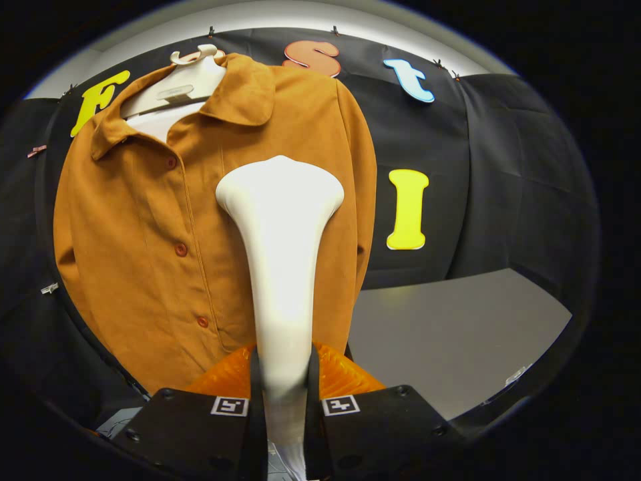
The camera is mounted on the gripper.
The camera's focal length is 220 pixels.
Prompt: Tell me the distance between the camera and the flat grey tabletop at x=455, y=334.
Response: 9.3 in

Prompt: From the viewpoint of this shot, is the point at x=193, y=248 under 14 in away?
Response: yes

Prompt: How far back from the lens is the point at x=252, y=408?
Response: 2.2 in

Prompt: farther from camera: the point at x=399, y=214 than the point at x=225, y=369?
Response: yes

Prompt: Which of the point at x=196, y=251 and the white smooth plastic garment steamer at x=280, y=267 is at the greater distance from the camera?
Response: the point at x=196, y=251

Prompt: Next, the distance between the point at x=225, y=369 and the flat grey tabletop at x=455, y=334.
Response: 11.6 in

